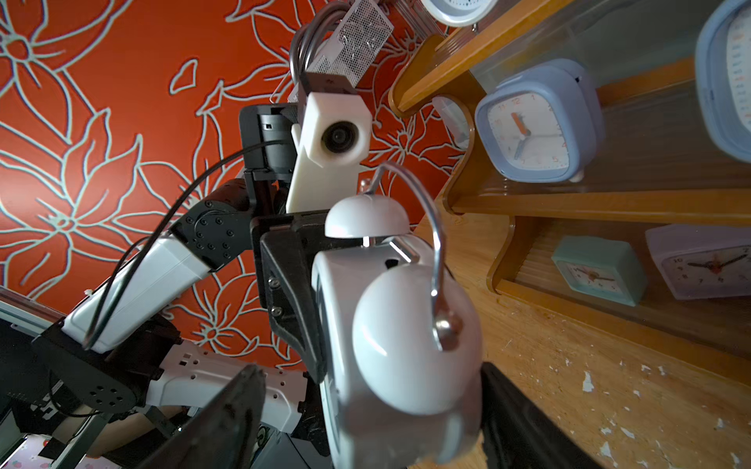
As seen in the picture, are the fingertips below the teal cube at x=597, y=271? Yes.
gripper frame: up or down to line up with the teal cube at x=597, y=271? Down.
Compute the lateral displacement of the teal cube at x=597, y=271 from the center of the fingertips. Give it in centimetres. Right: 22.5cm.
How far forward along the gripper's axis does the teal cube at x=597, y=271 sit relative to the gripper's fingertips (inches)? Around 6.0in.
